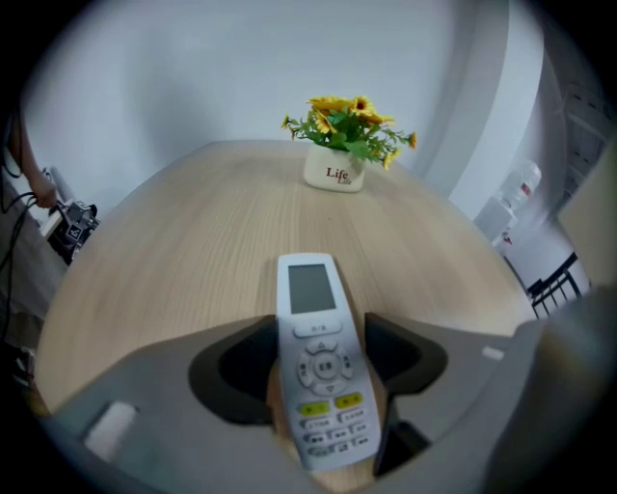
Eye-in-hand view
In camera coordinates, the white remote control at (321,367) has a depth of 0.067 meters.
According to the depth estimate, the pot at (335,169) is 0.257 meters from the camera.
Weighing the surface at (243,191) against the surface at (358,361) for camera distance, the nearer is the surface at (358,361).
